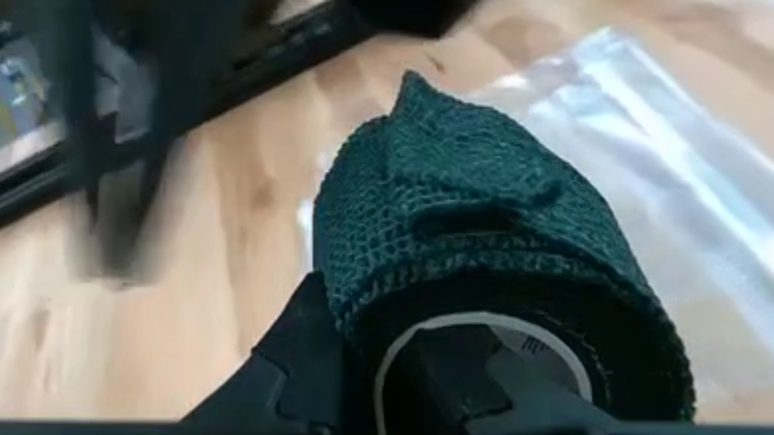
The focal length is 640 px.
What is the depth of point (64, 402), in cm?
37.6
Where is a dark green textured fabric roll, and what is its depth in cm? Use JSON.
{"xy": [466, 228], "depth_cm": 9.2}
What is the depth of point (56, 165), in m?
0.601
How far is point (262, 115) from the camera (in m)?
0.523
